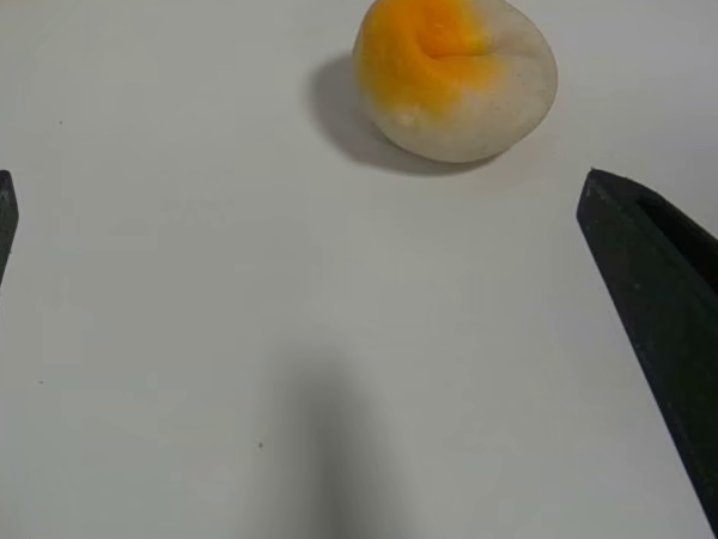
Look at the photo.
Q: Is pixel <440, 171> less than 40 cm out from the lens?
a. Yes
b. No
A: a
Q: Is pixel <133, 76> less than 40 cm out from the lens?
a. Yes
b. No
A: a
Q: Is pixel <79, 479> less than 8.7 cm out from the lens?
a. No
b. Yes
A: a
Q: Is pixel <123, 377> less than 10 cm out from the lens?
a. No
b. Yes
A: a
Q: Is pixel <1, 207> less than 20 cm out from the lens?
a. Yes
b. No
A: a
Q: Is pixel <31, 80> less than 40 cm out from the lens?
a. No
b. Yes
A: b
